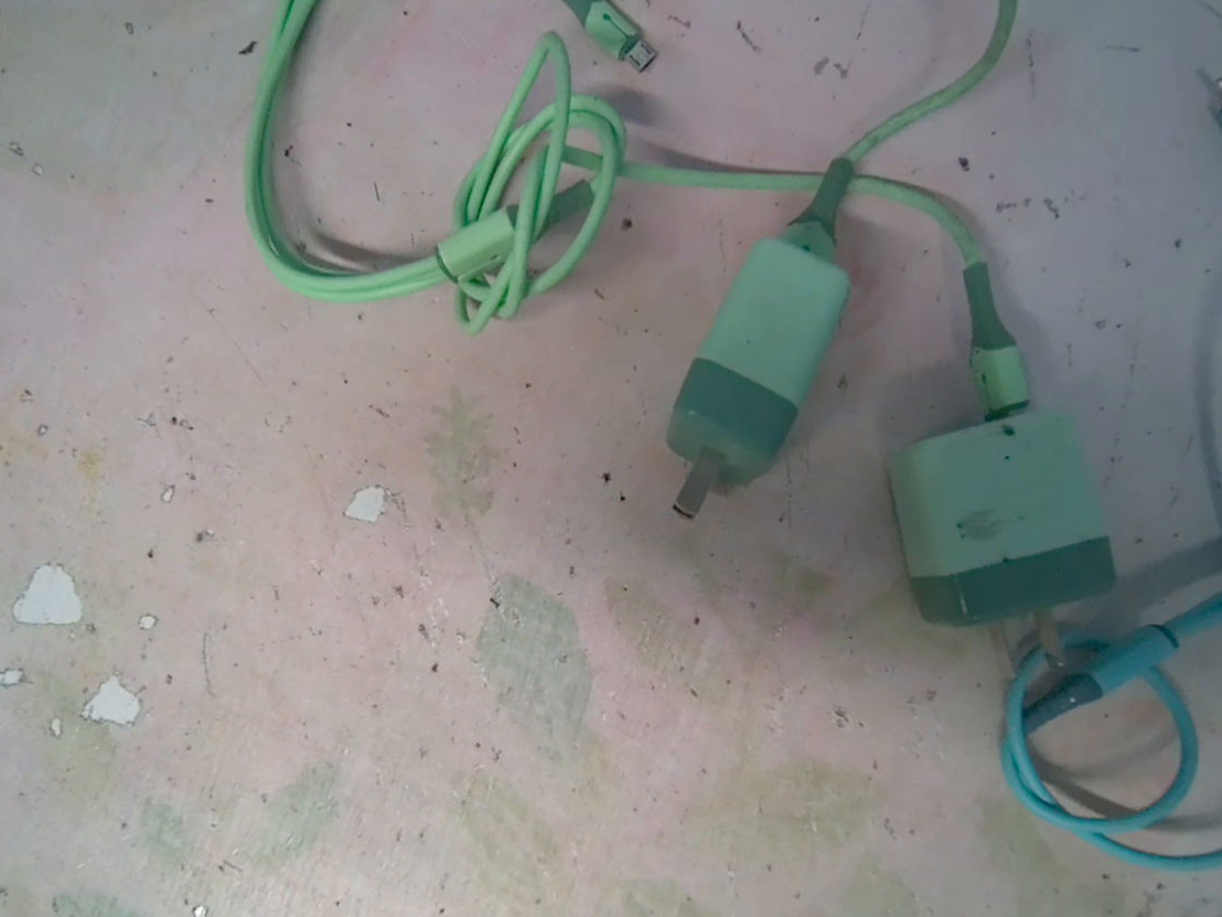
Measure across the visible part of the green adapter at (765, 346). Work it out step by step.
Physical span ≈ 10.0 cm
Endpoints: (683, 515), (853, 169)
Span in pixels = √((853 − 683)² + (515 − 169)²) = 386 px
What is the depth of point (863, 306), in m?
0.210
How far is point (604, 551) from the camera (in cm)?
21.3
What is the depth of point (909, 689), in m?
0.208
